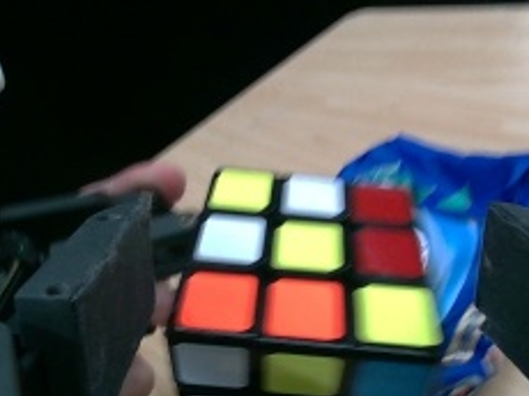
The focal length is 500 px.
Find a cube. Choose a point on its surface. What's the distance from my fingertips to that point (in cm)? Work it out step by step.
Where the fingertips would meet: pixel (313, 231), depth: about 11.2 cm
Cube: pixel (307, 295), depth: about 10.6 cm
Forward = object depth - fingertip depth = 10.6 - 11.2 = -0.6 cm
Right of the fingertips: about -0.2 cm
Down from the fingertips: about 1.3 cm
Total distance = sqrt(forward^2 + right^2 + down^2) = sqrt((-0.6)^2 + (-0.2)^2 + 1.3^2) = 1.4 cm
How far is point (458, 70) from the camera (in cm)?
44.3
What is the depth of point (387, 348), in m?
0.10
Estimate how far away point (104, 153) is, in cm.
107.3
